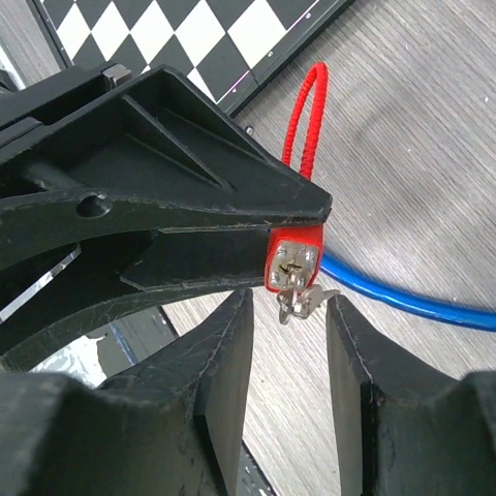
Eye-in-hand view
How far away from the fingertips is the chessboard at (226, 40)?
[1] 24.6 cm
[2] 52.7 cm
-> [1]
